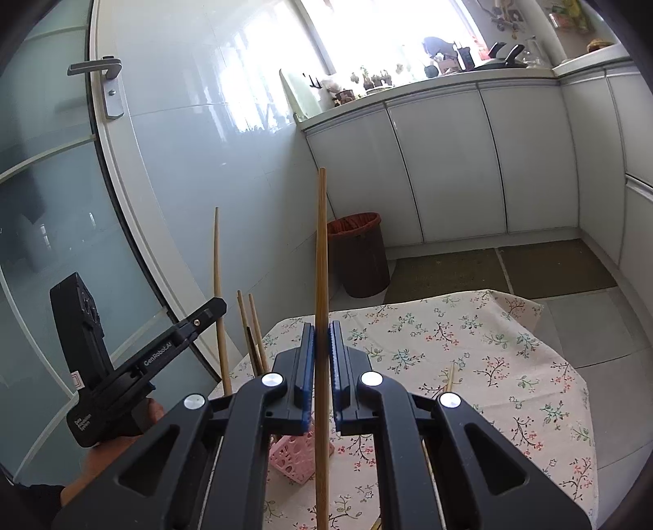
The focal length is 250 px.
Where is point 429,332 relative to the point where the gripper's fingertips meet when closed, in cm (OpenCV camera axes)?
(17.5, 6.5, 24.8)

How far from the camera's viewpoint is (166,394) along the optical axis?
0.372m

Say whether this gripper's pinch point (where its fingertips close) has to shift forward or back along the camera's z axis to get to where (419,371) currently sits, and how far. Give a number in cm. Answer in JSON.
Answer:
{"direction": "forward", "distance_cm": 19.7}

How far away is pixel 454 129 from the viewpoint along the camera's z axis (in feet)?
2.521

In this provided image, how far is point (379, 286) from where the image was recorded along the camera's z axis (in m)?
1.028

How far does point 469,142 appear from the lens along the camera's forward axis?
76.7cm

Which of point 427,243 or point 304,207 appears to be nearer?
point 304,207

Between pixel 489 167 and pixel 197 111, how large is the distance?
3.489ft

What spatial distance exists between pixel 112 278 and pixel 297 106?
1.051 meters

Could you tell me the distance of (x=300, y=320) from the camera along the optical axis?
562 mm

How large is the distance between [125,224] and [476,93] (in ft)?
3.768

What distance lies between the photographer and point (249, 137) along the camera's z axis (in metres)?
0.768

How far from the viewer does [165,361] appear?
5.13 inches

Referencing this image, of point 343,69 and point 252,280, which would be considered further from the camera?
point 343,69

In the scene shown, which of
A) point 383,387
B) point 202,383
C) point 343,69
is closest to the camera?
point 383,387

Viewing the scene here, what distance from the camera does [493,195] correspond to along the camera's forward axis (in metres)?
0.826

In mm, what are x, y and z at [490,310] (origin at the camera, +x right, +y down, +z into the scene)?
(280, 66, 347)

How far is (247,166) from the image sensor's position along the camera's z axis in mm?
758

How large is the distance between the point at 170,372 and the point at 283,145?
88.6 cm

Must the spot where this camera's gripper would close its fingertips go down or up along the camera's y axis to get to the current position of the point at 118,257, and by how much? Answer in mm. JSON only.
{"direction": "up", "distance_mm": 59}

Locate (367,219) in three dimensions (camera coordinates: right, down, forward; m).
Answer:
(0.196, -0.218, 1.066)

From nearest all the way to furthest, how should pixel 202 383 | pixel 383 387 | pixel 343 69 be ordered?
pixel 383 387 < pixel 202 383 < pixel 343 69

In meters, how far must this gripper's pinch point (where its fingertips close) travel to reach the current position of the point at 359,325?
0.346

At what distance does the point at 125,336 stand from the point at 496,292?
681 millimetres

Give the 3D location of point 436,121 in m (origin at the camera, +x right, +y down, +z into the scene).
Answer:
(0.448, -0.581, 0.784)

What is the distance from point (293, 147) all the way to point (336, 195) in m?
0.309

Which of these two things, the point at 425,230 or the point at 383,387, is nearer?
the point at 383,387
